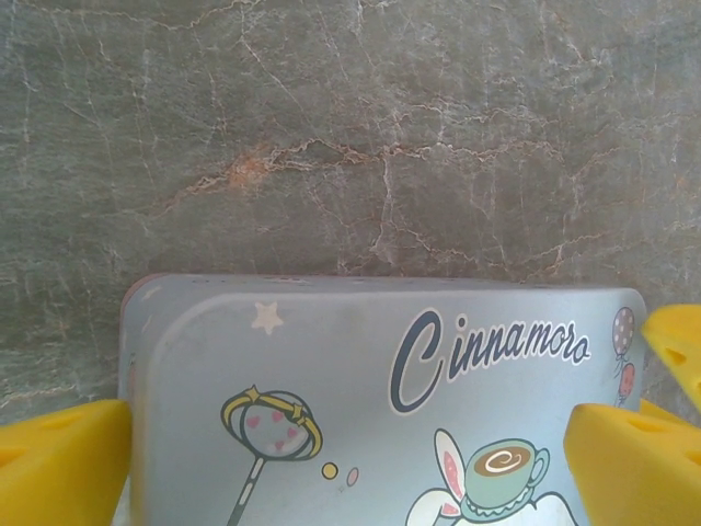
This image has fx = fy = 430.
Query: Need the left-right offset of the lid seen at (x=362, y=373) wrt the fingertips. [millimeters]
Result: 2 right
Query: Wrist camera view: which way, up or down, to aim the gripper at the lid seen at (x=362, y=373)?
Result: up
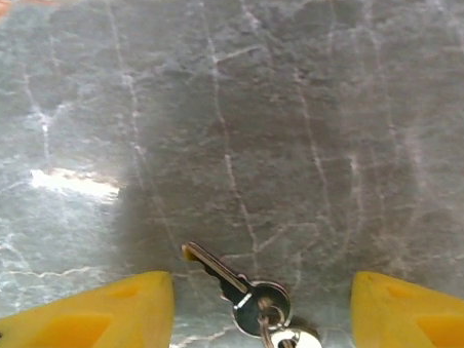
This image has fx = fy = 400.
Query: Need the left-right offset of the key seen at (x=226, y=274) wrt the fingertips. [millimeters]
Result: 9 left
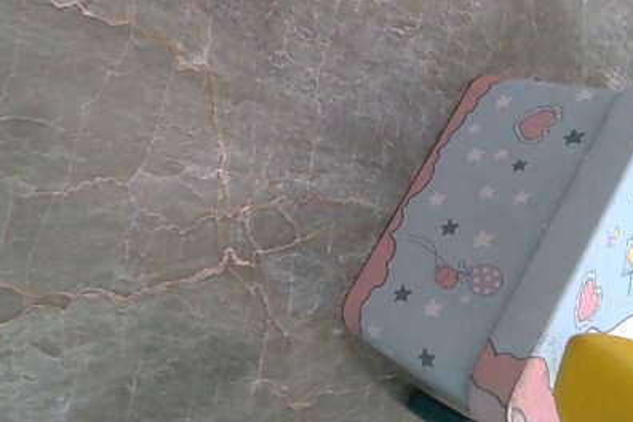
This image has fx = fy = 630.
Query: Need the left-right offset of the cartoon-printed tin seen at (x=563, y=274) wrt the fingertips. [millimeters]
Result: 100 right
